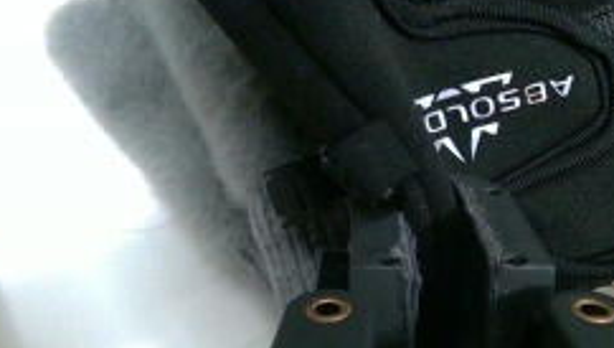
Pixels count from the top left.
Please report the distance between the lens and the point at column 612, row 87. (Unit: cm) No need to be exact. 9
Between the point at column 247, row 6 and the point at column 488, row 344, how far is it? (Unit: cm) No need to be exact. 6
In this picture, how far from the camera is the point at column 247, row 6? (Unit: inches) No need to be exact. 3
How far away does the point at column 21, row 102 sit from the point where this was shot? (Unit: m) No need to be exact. 0.21
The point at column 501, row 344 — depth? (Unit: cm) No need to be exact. 7
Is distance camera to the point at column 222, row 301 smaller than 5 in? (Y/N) N
